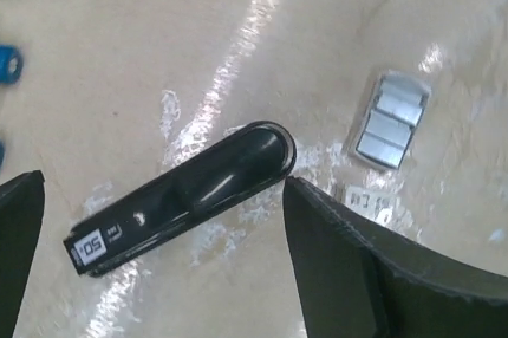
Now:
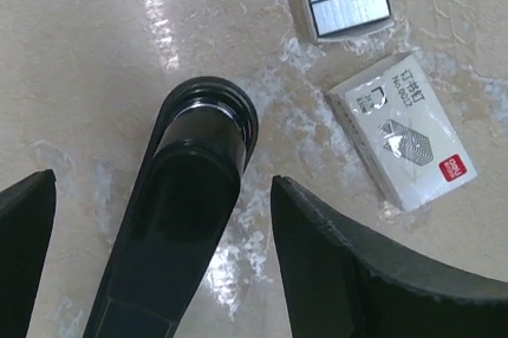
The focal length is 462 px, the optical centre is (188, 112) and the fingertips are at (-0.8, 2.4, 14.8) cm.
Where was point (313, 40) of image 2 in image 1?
[351, 151]
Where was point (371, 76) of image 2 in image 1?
[367, 190]
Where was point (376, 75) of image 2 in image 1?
[370, 190]
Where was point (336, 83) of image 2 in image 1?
[346, 183]
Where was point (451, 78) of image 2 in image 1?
[406, 228]
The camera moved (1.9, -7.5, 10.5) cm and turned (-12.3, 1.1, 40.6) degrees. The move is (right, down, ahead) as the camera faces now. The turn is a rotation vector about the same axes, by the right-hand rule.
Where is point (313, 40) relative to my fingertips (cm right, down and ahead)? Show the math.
In image 1: (351, 151)
Lens distortion: small
Without the rotation = (351, 151) rotated by (12.3, -1.1, -40.6) degrees = (298, -56)
Shift in y = -56 - 40 = -96 px
Pixels from centre = -56 - 112 = -168 px
Depth = (focal length * move down - pixels from centre * move ahead) / shift = (462 * (-7.5) - (-168) * 10.5) / (-96) = (-3465 - (-1764)) / (-96) = -1701 / (-96) = 17.7 cm
Right of the camera = (x - centre x) * depth / focal length = (313 - 188) * 17.7 / 462 = 4.8 cm
Down from the camera = (y - centre y) * depth / focal length = (40 - 112) * 17.7 / 462 = -2.8 cm
From the fingertips = (right, down, depth) - fingertips = (4.8, -2.8, 17.7) - (-0.8, 2.4, 14.8) = (5.6, -5.2, 2.9) cm
Between the fingers? no
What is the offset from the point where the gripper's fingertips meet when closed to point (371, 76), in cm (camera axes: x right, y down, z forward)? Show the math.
In image 1: (367, 190)
Lens distortion: small
Without the rotation = (367, 190) rotated by (12.3, -1.1, -40.6) degrees = (334, -35)
Shift in y = -35 - 76 = -111 px
Pixels from centre = -35 - 112 = -147 px
Depth = (focal length * move down - pixels from centre * move ahead) / shift = (462 * (-7.5) - (-147) * 10.5) / (-111) = (-3465 - (-1543.5)) / (-111) = -1921.5 / (-111) = 17.3 cm
Right of the camera = (x - centre x) * depth / focal length = (371 - 188) * 17.3 / 462 = 6.9 cm
Down from the camera = (y - centre y) * depth / focal length = (76 - 112) * 17.3 / 462 = -1.3 cm
From the fingertips = (right, down, depth) - fingertips = (6.9, -1.3, 17.3) - (-0.8, 2.4, 14.8) = (7.7, -3.7, 2.5) cm
Between the fingers? no
